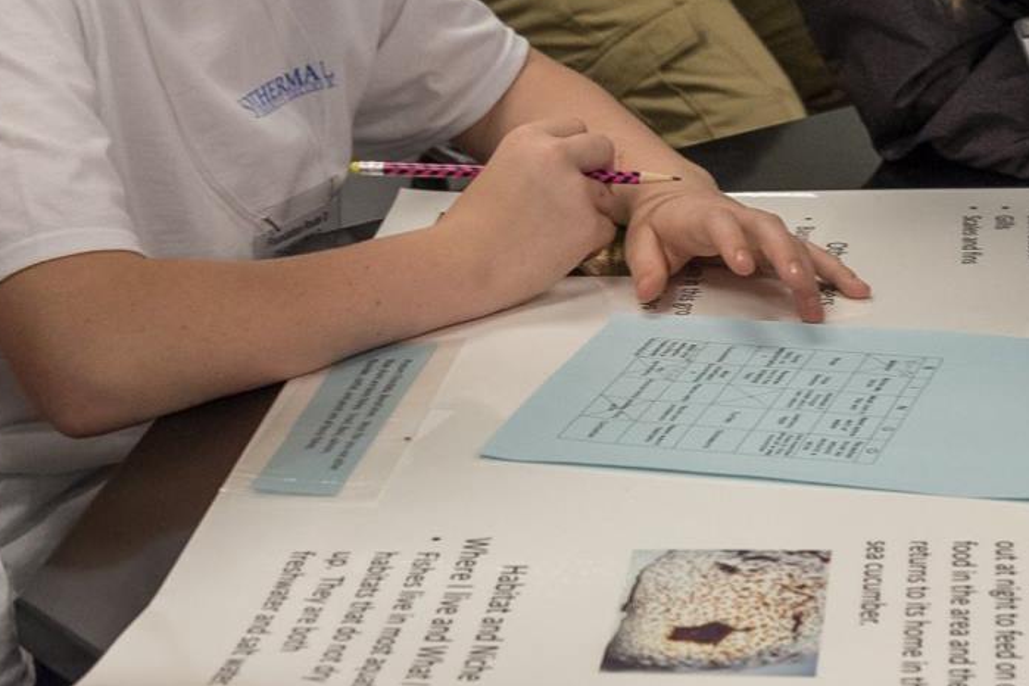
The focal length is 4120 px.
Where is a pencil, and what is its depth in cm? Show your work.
Location: (476, 171)
Endpoints: (346, 168), (677, 177)
Size in the image = sqrt((677 - 346)**2 + (177 - 168)**2) = 331 px
Physical size ~ 16.6 cm
Depth = focal length * physical size / size in the image = 4120 * 16.6 / 331 = 206.6 cm
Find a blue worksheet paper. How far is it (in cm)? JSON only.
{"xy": [819, 404], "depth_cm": 165.2}
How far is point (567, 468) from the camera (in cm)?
160.1
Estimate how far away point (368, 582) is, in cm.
151.2
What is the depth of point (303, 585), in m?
1.512
